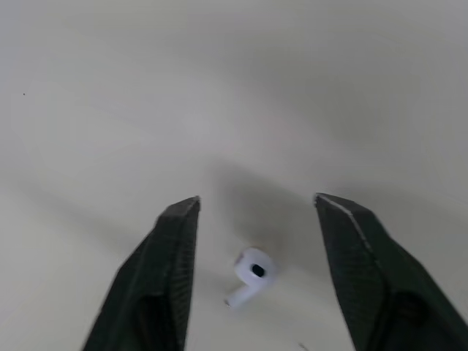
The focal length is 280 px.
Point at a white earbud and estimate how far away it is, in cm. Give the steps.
Position in the image: (256, 268)
Endpoints: (235, 262), (257, 293)
Size in the image = √((257 - 235)² + (293 - 262)²) = 38 px
Physical size ≈ 1.6 cm
Depth = focal length · physical size / size in the image = 280 · 1.6 / 38 = 11.8 cm
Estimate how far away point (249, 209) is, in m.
0.125
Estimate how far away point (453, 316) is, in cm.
6.1
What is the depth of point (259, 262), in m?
0.125
